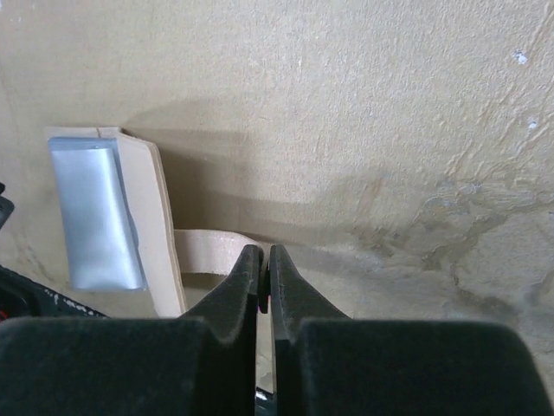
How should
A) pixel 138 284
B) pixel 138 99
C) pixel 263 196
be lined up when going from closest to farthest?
pixel 263 196
pixel 138 99
pixel 138 284

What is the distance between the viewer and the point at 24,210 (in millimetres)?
311

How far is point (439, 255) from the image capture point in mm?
140

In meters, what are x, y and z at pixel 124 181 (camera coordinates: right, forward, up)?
(-0.085, 0.206, 0.015)

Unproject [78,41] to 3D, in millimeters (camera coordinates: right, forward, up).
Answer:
(-111, 207, 93)

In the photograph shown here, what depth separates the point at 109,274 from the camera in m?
0.228

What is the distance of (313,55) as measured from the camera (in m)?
0.141

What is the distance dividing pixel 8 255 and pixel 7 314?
0.070 metres

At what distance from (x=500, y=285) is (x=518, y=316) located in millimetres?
13

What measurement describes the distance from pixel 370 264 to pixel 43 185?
0.253 metres

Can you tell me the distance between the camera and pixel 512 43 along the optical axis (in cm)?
11.0

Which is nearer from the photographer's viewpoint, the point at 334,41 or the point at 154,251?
the point at 334,41

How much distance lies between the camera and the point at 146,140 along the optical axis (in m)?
0.204

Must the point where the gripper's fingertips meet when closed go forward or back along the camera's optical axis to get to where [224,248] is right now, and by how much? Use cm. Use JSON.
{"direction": "forward", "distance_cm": 4.4}

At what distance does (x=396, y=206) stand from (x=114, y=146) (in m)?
0.151

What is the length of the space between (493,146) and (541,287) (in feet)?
0.164

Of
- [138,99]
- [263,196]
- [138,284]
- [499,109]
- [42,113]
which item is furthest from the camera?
[42,113]

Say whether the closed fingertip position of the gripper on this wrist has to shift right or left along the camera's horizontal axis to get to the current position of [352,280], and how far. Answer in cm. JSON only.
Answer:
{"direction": "right", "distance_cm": 3.7}

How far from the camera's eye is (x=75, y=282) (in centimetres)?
23.8

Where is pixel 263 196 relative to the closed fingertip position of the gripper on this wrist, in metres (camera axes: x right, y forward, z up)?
(-0.002, 0.025, 0.023)

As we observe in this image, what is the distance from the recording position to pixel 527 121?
11.3 centimetres

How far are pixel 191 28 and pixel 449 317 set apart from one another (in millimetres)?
161

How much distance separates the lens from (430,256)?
0.142m

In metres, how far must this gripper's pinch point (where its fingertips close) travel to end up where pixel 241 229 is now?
0.041

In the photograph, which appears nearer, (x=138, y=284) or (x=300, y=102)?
(x=300, y=102)

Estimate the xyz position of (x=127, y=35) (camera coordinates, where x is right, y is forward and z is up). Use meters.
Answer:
(-0.075, 0.187, 0.086)

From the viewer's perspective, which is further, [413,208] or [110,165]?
[110,165]
